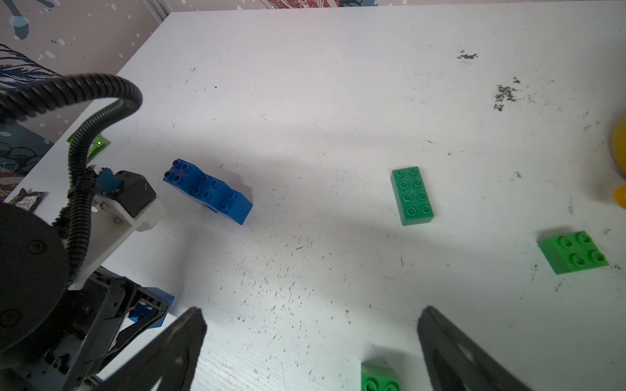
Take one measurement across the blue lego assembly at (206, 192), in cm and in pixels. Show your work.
Actual size ≈ 3.3 cm
Opposite edges: (201, 203), (215, 178)
Apparent size = √((215 − 201)² + (203 − 178)²) = 29 px
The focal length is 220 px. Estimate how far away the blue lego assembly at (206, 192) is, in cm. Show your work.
Distance from the camera = focal length × actual size ÷ apparent size = 220 × 3.3 ÷ 29 = 25.0 cm
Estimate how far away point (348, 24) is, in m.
0.46
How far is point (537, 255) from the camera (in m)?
0.23
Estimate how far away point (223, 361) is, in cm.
24.3
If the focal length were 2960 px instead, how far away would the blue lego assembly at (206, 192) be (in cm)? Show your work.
Distance from the camera = focal length × actual size ÷ apparent size = 2960 × 3.3 ÷ 29 = 336.8 cm
